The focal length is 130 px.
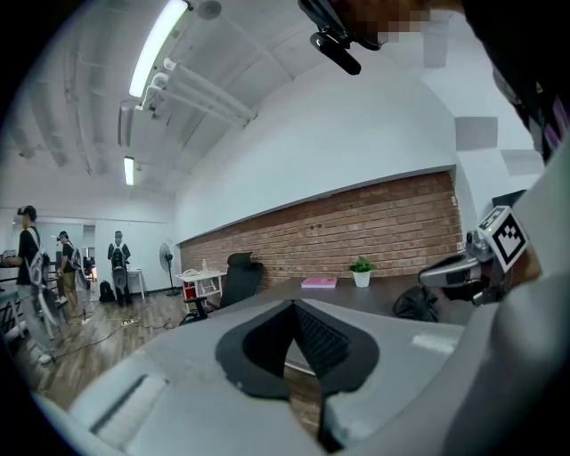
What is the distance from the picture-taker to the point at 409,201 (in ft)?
2.361

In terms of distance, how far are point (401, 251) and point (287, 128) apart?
143.6 centimetres

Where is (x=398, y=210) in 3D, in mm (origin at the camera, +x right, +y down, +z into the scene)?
(758, -136, 763)

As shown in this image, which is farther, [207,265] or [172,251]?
[172,251]

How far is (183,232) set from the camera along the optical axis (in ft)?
9.070

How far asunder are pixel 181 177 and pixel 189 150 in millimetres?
1147

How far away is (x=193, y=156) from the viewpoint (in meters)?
2.278

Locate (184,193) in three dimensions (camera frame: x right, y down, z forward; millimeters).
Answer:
(-2595, -931, 2850)

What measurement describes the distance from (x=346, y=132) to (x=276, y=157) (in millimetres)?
662

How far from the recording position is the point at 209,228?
1901 millimetres

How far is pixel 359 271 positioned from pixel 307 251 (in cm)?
48.7

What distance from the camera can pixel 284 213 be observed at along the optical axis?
129.2cm

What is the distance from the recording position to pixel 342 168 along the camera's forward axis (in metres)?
0.859

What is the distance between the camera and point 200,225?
2.107m

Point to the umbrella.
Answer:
(415, 305)

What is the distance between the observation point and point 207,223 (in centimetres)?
194.4

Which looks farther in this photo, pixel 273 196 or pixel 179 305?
pixel 179 305

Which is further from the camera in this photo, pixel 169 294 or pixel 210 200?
pixel 169 294
